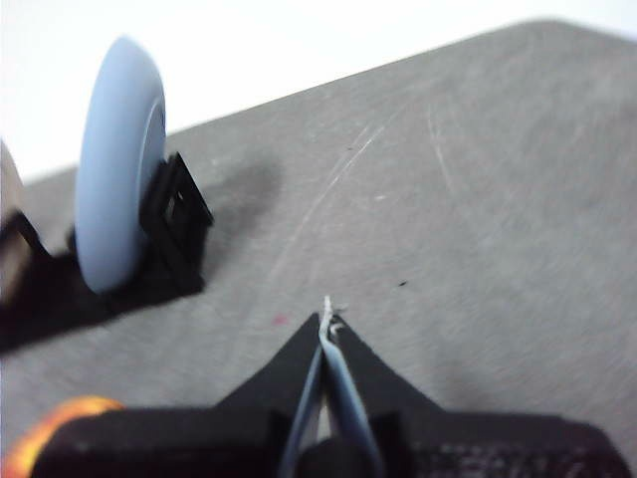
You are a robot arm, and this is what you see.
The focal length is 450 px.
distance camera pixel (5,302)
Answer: About 38.5 cm
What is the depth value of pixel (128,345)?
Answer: About 33.9 cm
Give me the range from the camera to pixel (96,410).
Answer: About 20.8 cm
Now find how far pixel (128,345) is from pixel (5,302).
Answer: About 13.7 cm
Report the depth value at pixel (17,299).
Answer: About 39.9 cm
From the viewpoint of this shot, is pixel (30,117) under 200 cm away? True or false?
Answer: True
